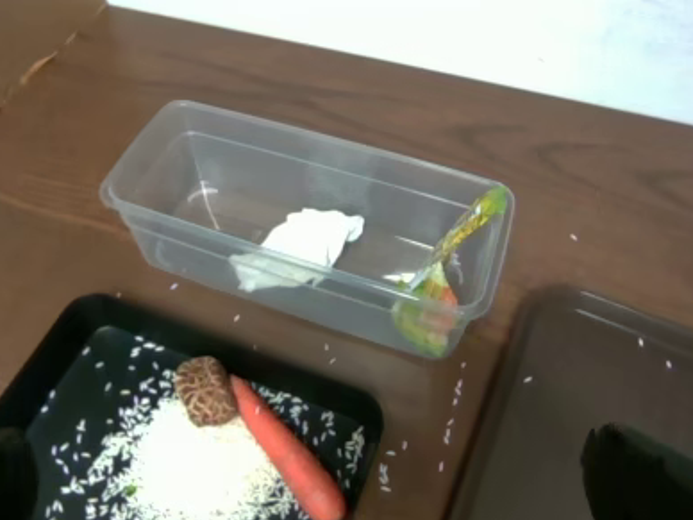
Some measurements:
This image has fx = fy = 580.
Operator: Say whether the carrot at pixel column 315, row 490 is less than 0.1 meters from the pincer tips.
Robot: nope
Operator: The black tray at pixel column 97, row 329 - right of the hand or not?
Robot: nope
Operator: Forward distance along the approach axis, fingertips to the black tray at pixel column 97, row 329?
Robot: Still 13.5 inches.
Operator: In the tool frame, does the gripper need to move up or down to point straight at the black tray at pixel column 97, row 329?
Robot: The gripper should go down.
